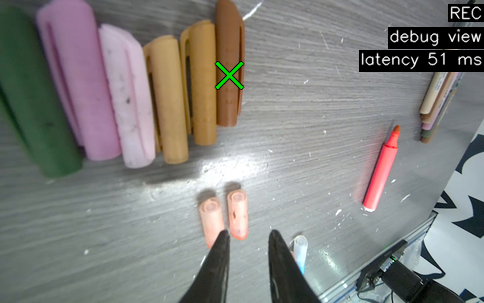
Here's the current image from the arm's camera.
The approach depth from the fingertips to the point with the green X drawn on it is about 3.3 cm.
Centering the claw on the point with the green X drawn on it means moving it 0.9 cm left and 7.8 cm up.
